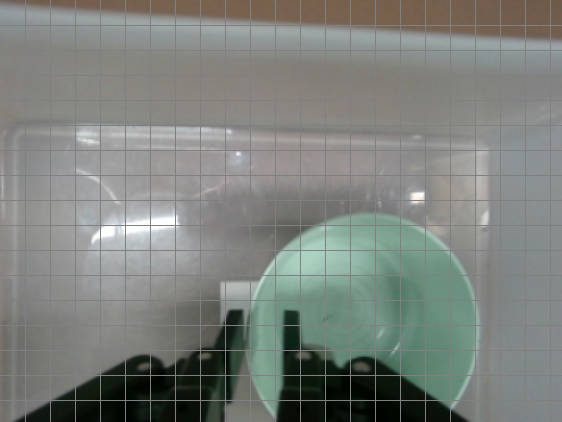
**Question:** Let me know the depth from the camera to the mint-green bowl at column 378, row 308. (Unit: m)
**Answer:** About 0.219m

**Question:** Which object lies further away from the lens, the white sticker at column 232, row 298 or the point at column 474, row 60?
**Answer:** The white sticker at column 232, row 298

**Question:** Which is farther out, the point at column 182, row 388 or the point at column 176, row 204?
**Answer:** The point at column 176, row 204

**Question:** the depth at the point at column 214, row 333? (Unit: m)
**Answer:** About 0.208m

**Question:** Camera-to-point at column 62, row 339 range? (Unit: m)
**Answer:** About 0.198m

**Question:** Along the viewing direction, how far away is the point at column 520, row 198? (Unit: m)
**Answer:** About 0.209m

